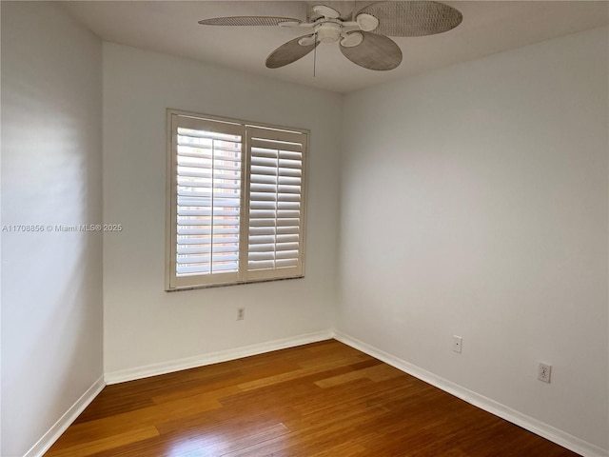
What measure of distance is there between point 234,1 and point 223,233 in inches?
67.0

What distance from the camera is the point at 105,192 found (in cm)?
286

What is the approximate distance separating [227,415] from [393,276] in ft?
5.51

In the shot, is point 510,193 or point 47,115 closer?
point 47,115

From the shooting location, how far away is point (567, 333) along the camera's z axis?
2408 mm

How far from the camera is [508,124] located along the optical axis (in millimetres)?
2658

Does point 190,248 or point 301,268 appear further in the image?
point 301,268

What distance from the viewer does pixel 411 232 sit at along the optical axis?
3.31m

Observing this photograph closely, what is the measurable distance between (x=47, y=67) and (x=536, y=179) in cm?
278

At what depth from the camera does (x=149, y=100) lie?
117 inches

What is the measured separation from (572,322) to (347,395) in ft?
4.85

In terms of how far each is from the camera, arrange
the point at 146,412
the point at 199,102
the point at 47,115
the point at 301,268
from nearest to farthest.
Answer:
the point at 47,115 < the point at 146,412 < the point at 199,102 < the point at 301,268

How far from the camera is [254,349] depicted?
11.9ft

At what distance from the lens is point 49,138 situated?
2152mm

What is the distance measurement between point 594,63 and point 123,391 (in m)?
3.51

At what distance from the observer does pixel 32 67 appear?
6.49ft

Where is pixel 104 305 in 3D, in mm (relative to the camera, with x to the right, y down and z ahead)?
(-1402, 536, 2926)

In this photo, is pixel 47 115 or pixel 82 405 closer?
pixel 47 115

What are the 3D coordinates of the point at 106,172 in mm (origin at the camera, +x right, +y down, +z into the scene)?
(-1355, -380, 2854)

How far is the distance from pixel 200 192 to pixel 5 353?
5.40 feet

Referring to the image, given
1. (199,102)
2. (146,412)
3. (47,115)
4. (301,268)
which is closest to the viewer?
(47,115)

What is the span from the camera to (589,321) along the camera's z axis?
2.32 m

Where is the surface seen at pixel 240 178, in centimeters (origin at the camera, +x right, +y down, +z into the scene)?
(-51, -40, 334)
